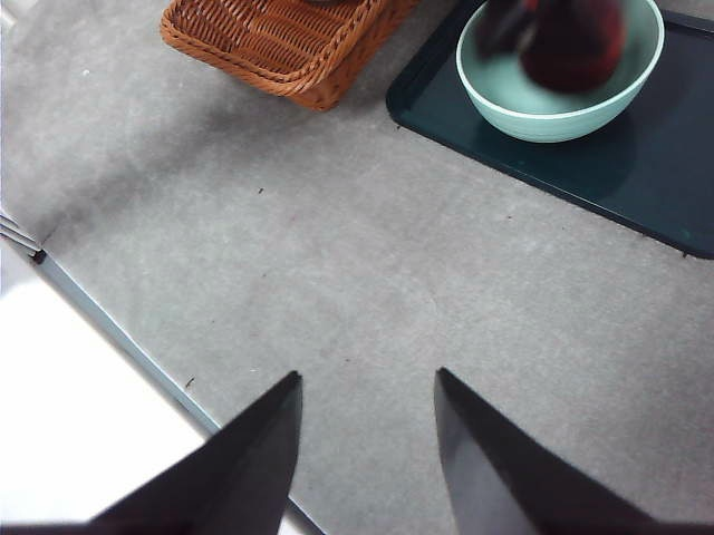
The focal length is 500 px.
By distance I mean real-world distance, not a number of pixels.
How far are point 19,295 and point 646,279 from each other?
0.49m

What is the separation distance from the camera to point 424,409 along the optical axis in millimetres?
302

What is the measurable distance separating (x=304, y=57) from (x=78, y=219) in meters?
0.25

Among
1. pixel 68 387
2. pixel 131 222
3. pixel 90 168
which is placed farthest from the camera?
pixel 90 168

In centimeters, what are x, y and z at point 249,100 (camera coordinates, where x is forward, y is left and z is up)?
(45.5, 10.5, 15.0)

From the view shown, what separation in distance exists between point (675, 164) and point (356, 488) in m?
0.28

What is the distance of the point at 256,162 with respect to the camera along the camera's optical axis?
42.3 cm

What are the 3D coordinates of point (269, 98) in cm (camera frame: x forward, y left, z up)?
(44.9, 8.6, 14.9)

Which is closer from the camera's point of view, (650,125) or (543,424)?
(543,424)

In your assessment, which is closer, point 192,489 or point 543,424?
point 192,489

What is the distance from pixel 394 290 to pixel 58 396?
10.69 inches

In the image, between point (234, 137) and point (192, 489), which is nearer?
point (192, 489)

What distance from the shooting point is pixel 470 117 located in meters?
0.38

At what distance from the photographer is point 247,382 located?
34.4 cm

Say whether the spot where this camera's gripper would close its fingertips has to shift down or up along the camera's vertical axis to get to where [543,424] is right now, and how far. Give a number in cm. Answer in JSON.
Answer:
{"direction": "down", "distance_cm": 5.8}

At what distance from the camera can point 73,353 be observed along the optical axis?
0.40 metres

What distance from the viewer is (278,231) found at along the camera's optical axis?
1.271 feet

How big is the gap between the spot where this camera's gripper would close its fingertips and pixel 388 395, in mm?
196

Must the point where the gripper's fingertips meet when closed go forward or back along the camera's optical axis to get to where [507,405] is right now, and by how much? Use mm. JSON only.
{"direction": "forward", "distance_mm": 167}

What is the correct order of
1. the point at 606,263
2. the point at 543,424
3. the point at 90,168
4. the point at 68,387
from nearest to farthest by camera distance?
the point at 543,424
the point at 606,263
the point at 68,387
the point at 90,168

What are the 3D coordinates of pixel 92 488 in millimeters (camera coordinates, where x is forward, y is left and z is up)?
(346, 188, -153)

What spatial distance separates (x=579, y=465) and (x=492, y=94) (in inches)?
9.49

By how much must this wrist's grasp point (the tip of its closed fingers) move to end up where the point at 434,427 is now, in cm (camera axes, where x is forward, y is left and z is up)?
(17.4, -3.9, -6.6)

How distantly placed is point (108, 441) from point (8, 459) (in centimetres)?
9.1

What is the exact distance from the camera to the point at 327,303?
1.143ft

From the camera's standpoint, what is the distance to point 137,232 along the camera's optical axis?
430mm

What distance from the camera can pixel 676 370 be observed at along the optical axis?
273 millimetres
